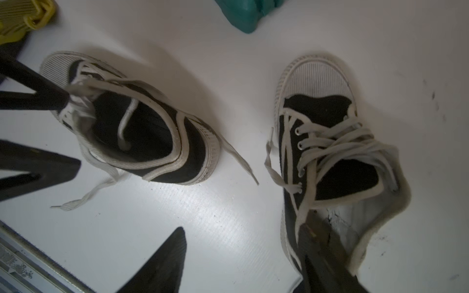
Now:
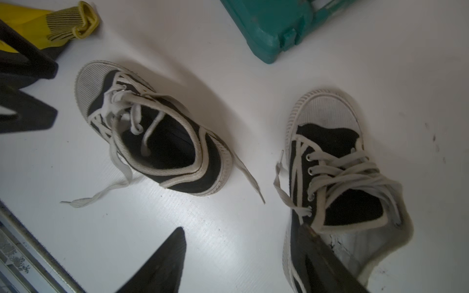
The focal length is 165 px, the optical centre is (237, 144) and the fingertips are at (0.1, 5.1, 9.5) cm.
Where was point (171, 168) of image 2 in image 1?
[151, 159]
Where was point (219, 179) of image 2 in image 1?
[206, 165]
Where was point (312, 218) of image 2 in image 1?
[303, 194]
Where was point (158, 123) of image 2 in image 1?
[132, 113]
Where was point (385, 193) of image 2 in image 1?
[380, 160]
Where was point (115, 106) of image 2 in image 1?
[80, 98]
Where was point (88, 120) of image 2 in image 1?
[60, 119]
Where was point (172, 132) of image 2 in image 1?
[149, 121]
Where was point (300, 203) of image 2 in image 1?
[291, 180]
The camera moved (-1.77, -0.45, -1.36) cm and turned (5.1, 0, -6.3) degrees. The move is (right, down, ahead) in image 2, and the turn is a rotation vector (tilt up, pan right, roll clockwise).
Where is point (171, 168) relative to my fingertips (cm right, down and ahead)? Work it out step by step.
In image 1: (151, 159)
Lens distortion: small
Without the rotation = (151, 159) rotated by (-5.1, 0, 6.3) degrees = (148, 164)
Shift in x = 148 - 171 = -23 px
Pixels from centre = 148 - 237 = -89 px
Depth = (focal length * move right - pixels from centre * move ahead) / shift = (165 * (-1.77) - (-89) * (-1.36)) / (-23) = (-292.05 - 121.04) / (-23) = -413.09 / (-23) = 18.0 cm
Right of the camera = (x - centre x) * depth / focal length = (171 - 237) * 18.0 / 165 = -7.2 cm
Down from the camera = (y - centre y) * depth / focal length = (168 - 144) * 18.0 / 165 = 2.6 cm
From the fingertips = (right, down, depth) - fingertips = (-7.2, 2.6, 18.0) - (0.1, 5.1, 9.5) = (-7.3, -2.5, 8.5) cm
Between the fingers? no
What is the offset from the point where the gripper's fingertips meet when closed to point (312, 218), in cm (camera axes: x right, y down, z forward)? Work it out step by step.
In image 1: (303, 194)
Lens distortion: small
Without the rotation = (303, 194) rotated by (-5.1, 0, 6.3) degrees = (298, 218)
Shift in x = 298 - 312 = -14 px
Pixels from centre = 298 - 237 = 61 px
Depth = (focal length * move right - pixels from centre * move ahead) / shift = (165 * (-1.77) - 61 * (-1.36)) / (-14) = (-292.05 - (-82.96)) / (-14) = -209.09 / (-14) = 14.9 cm
Right of the camera: about 6.8 cm
Down from the camera: about 6.3 cm
From the fingertips = (right, down, depth) - fingertips = (6.8, 6.3, 14.9) - (0.1, 5.1, 9.5) = (6.7, 1.2, 5.4) cm
Between the fingers? no
